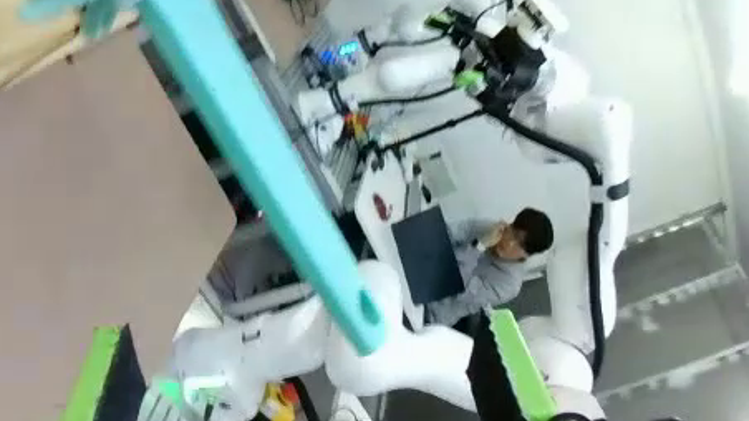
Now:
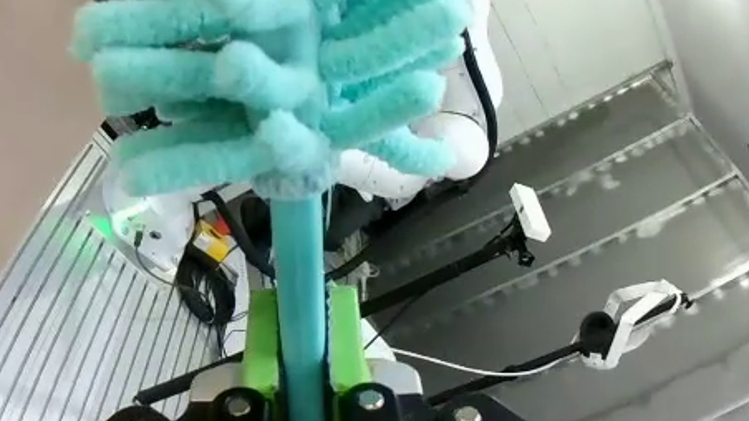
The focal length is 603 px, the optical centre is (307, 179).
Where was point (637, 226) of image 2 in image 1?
[668, 374]
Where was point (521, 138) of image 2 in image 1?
hidden
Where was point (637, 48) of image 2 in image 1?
[695, 188]
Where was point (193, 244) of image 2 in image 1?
[260, 412]
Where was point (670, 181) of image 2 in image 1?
[707, 332]
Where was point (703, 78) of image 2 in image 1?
out of view
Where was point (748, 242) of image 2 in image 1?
out of view
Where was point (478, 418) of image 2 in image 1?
on the gripper
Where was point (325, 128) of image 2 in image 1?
moved
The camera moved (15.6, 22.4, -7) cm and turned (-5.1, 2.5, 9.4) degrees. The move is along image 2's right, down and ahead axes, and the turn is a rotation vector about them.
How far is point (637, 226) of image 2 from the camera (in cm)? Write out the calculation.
Match in image 1: (668, 374)
Lens distortion: too large to triangulate
Depth ≈ 296.8 cm
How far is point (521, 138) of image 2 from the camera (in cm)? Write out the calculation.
Match in image 1: hidden, so can't triangulate
Depth ≈ 415.1 cm
